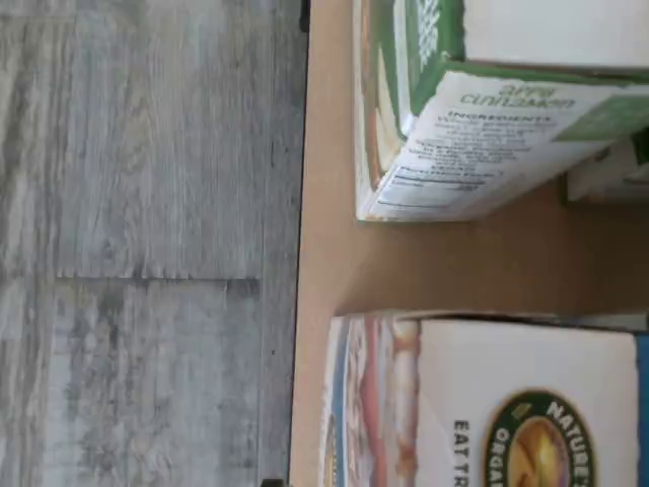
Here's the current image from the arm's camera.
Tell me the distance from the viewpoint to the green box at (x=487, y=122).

It's roughly 15.3 cm from the lens.

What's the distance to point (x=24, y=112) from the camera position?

Its depth is about 41.0 cm.

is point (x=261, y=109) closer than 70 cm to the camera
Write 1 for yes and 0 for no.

1

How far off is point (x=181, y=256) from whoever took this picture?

The camera is 39.8 cm from point (x=181, y=256).

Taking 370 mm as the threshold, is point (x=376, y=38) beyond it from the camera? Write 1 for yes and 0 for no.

0

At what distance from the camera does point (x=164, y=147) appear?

It's roughly 40.7 cm from the lens.

